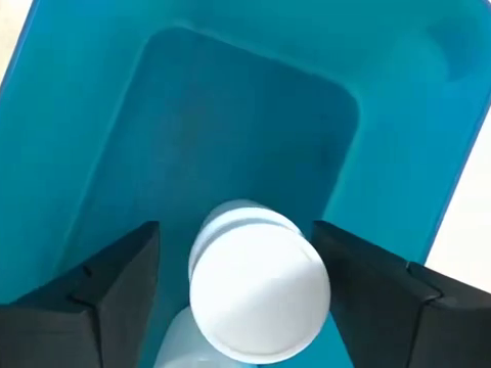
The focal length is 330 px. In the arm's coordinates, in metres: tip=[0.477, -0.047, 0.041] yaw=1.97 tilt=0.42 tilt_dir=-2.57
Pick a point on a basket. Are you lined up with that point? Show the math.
Basket: at (92, 153)
Where the gripper would land: (243, 238)
Error right in the picture ≈ -0.070 m
Error up in the picture ≈ 0.034 m
Picture right, in the arm's axes = (cos(yaw), sin(yaw)) = (cos(1.97), sin(1.97)) = (-0.389, 0.921)
Picture up, in the arm's axes = (-sin(yaw), cos(yaw)) = (-0.921, -0.389)
Move = error right × picture right + error up × picture up = -0.070 × (-0.389, 0.921) + 0.034 × (-0.921, -0.389) = (-0.004, -0.078) m
New position = tip + move = (0.477, -0.047) + (-0.004, -0.078) = (0.473, -0.125) m
Distance to move = √((-0.004)² + (-0.078)²) = 0.078 m
Lined up (within 0.02 m)? 0.078 ≥ 0.02, so no
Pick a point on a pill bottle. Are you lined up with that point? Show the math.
Pill bottle: at (257, 289)
Where the gripper would land: (243, 238)
Error right in the picture ≈ 0.003 m
Error up in the picture ≈ -0.011 m
Picture right, in the arm's axes = (cos(yaw), sin(yaw)) = (cos(1.97), sin(1.97)) = (-0.389, 0.921)
Picture up, in the arm's axes = (-sin(yaw), cos(yaw)) = (-0.921, -0.389)
Move = error right × picture right + error up × picture up = 0.003 × (-0.389, 0.921) + (-0.011) × (-0.921, -0.389) = (0.009, 0.007) m
New position = tip + move = (0.477, -0.047) + (0.009, 0.007) = (0.486, -0.040) m
Distance to move = √(0.009² + 0.007²) = 0.011 m
Lined up (within 0.02 m)? 0.011 < 0.02, so yes
